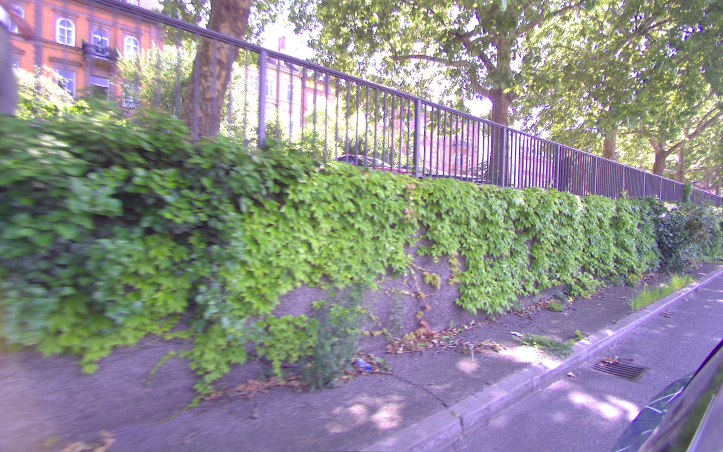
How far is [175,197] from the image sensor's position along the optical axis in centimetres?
238

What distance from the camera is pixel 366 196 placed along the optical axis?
3614mm

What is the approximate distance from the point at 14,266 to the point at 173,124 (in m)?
1.12

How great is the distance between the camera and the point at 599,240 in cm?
743

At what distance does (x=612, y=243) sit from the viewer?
7.79m

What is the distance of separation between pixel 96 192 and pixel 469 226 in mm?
4024

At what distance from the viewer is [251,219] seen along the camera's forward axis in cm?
291

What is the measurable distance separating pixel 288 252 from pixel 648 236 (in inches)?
414

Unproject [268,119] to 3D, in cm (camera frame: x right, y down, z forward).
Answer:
(-75, -84, 319)

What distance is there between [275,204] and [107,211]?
1.19 metres

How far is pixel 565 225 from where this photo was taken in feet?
21.4

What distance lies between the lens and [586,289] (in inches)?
275

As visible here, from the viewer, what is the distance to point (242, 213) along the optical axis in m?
2.87

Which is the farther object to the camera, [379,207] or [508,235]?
[508,235]

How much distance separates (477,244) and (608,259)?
15.9ft

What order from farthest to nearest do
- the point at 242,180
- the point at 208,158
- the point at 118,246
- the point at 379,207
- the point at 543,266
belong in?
the point at 543,266, the point at 379,207, the point at 242,180, the point at 208,158, the point at 118,246

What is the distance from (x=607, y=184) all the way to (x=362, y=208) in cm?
781

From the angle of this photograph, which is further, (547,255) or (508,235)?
(547,255)

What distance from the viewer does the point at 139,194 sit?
2254 millimetres

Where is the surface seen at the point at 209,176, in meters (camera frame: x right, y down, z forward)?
(-0.96, -0.29, 2.44)

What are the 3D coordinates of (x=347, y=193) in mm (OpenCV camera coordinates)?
(-85, -252, 3485)

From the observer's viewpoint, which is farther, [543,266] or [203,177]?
[543,266]

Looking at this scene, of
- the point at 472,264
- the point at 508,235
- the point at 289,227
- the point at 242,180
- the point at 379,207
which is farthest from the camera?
the point at 508,235
